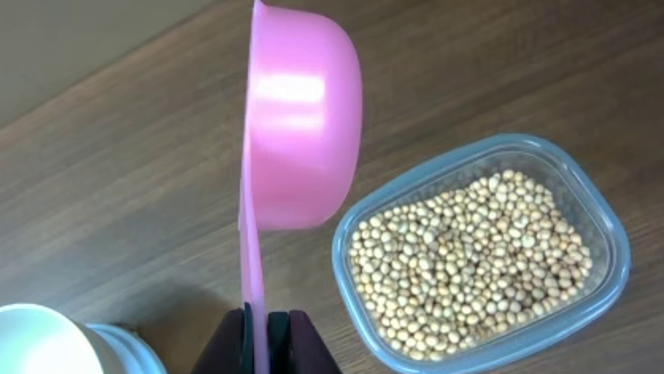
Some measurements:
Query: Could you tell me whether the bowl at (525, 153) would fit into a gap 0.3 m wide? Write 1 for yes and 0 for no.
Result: 1
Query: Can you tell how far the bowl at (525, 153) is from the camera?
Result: 32.2 cm
